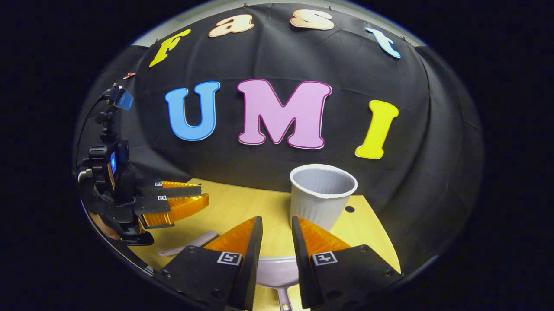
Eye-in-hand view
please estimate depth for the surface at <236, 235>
The camera is 9.4 cm from the surface at <236, 235>.

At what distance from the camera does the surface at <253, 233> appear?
9.9 cm from the camera.

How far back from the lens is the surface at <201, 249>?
The camera is 6.1 cm from the surface at <201, 249>.

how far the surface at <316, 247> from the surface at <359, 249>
Straight line: 3.2 cm.

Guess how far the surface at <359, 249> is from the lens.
Maybe 5.9 cm.

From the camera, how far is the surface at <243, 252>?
Estimated at 7.4 cm.

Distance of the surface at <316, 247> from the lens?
7.8 cm from the camera.

